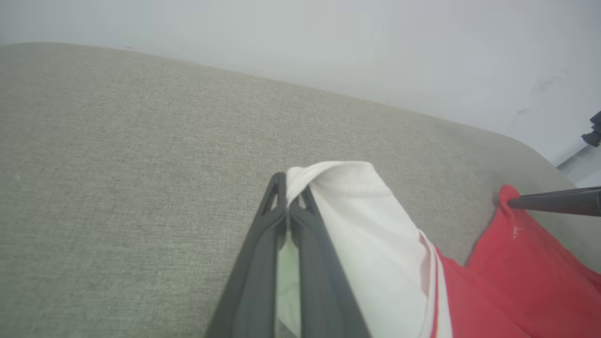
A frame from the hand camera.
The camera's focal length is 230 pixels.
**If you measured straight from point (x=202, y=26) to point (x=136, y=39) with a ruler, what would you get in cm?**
14.9

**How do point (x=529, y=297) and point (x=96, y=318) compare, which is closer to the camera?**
point (x=96, y=318)

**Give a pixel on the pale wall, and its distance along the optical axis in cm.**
(x=328, y=42), 51.9 cm

